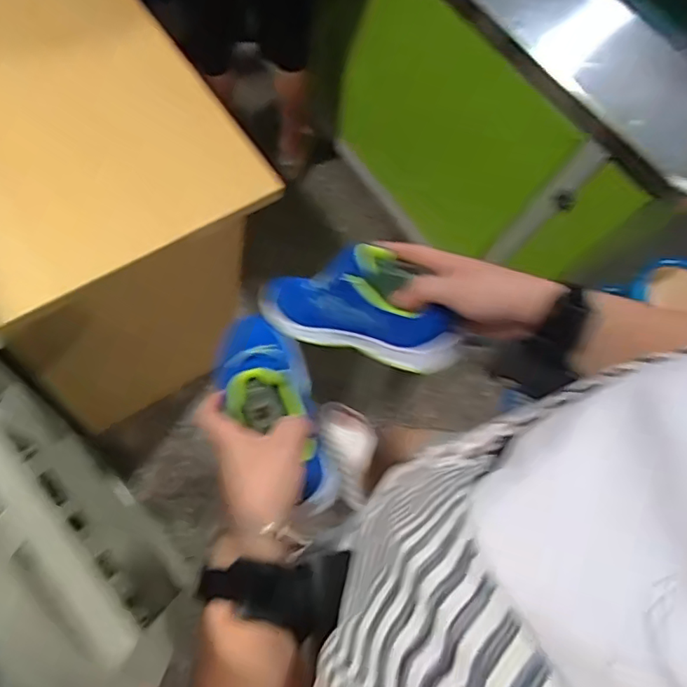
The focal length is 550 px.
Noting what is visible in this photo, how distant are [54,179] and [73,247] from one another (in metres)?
0.118

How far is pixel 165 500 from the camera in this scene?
51.19 inches

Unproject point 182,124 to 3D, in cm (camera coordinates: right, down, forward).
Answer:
(-25.4, -34.2, 80.4)

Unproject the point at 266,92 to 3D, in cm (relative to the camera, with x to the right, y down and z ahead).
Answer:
(-26.8, -84.1, 176.8)

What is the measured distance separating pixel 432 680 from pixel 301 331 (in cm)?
43.1

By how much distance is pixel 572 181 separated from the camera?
1.133m

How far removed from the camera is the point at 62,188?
0.748 meters

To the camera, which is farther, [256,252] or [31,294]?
[256,252]

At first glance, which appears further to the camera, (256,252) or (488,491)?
(256,252)

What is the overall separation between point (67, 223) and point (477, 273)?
1.897 feet

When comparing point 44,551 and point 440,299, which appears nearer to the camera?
point 44,551

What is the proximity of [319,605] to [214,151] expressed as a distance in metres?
0.670

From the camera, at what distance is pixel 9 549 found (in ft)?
0.822

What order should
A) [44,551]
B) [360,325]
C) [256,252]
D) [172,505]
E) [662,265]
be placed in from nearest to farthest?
1. [44,551]
2. [360,325]
3. [662,265]
4. [172,505]
5. [256,252]

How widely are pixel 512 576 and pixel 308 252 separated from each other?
1637 millimetres

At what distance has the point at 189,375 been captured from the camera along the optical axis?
1.346m

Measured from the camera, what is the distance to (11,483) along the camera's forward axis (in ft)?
0.882

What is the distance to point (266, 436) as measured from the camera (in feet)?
1.363

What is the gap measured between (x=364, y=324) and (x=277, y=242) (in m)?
1.268

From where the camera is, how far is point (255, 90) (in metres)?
1.746

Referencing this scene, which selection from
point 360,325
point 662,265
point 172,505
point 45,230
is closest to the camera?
point 360,325

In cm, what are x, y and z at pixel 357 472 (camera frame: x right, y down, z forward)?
(1.8, 30.3, 133.1)

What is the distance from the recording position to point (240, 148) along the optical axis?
2.620ft
